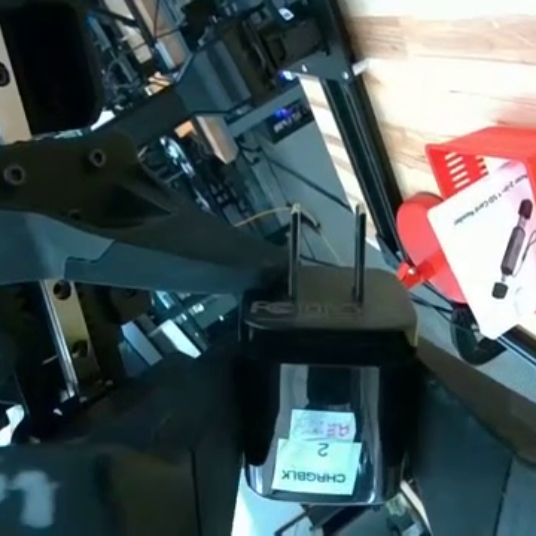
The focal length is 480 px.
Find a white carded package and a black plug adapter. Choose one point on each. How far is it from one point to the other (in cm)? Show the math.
White carded package: at (484, 222), depth: about 34.9 cm
Black plug adapter: at (329, 377), depth: about 8.2 cm
Offset in the image plane: about 15.0 cm
Depth offset = 34.9 - 8.2 = 26.7 cm
Distance = sqrt(offset in the image plane^2 + depth offset^2) = sqrt(15.0^2 + 26.7^2) = 30.6 cm
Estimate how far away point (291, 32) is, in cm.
50.2
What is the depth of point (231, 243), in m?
0.104
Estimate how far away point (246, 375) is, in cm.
8.7
